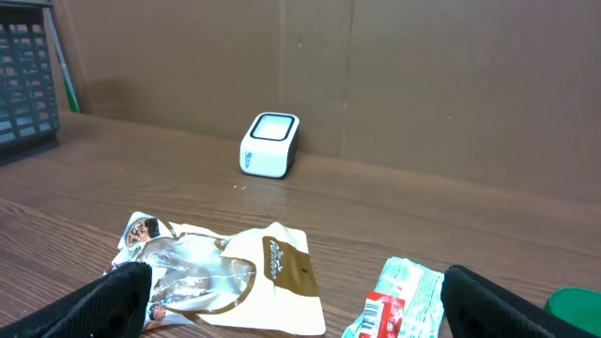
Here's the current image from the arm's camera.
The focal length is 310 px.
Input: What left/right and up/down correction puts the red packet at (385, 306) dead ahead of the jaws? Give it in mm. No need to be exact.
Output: right 80 / down 160
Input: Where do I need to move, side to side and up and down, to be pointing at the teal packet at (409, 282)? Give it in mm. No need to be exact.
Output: right 111 / down 159
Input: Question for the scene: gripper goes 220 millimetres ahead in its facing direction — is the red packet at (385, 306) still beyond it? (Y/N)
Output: N.
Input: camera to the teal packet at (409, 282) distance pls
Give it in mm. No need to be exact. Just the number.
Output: 304
